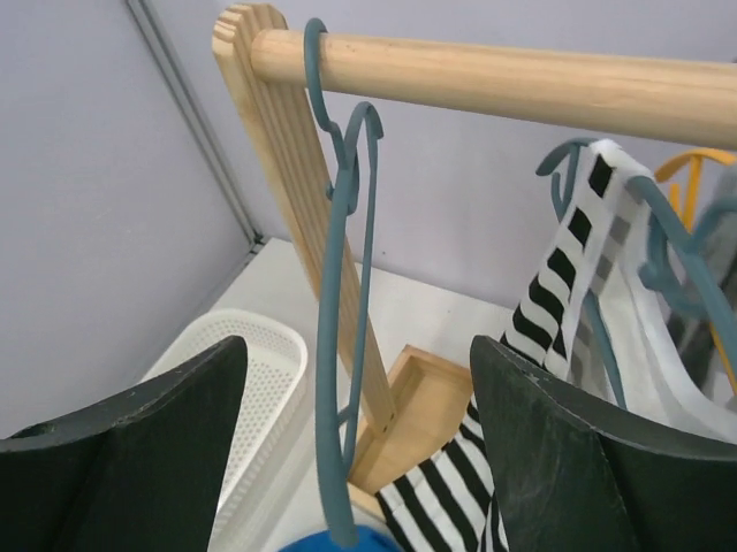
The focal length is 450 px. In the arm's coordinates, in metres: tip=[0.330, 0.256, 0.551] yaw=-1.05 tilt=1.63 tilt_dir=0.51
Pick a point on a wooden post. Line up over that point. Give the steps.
Wooden post: pixel (274, 112)
Spot straight below the gripper: below the picture
Offset right in the picture ≈ -0.053 m
Offset up in the picture ≈ 0.171 m
Picture right, in the arm's axes = (cos(yaw), sin(yaw)) = (cos(-1.05), sin(-1.05)) = (0.498, -0.867)
Picture up, in the arm's axes = (-sin(yaw), cos(yaw)) = (0.867, 0.498)
Move = offset right × picture right + offset up × picture up = -0.053 × (0.498, -0.867) + 0.171 × (0.867, 0.498) = (0.122, 0.131) m
Target = tip + move = (0.330, 0.256) + (0.122, 0.131) = (0.452, 0.387) m
Length of the move = √(0.122² + 0.131²) = 0.179 m
Lined up to begin with (within 0.02 m)? 0.179 ≥ 0.02, so no
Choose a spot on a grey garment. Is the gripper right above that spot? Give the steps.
Grey garment: pixel (692, 336)
Spot straight below the gripper: below the picture
Offset right in the picture ≈ 0.180 m
Offset up in the picture ≈ 0.071 m
Picture right, in the arm's axes = (cos(yaw), sin(yaw)) = (cos(-1.05), sin(-1.05)) = (0.498, -0.867)
Picture up, in the arm's axes = (-sin(yaw), cos(yaw)) = (0.867, 0.498)
Move = offset right × picture right + offset up × picture up = 0.180 × (0.498, -0.867) + 0.071 × (0.867, 0.498) = (0.151, -0.121) m
Target = tip + move = (0.330, 0.256) + (0.151, -0.121) = (0.481, 0.135) m
Length of the move = √(0.151² + (-0.121)²) = 0.193 m
Lined up (within 0.02 m)? 0.193 ≥ 0.02, so no
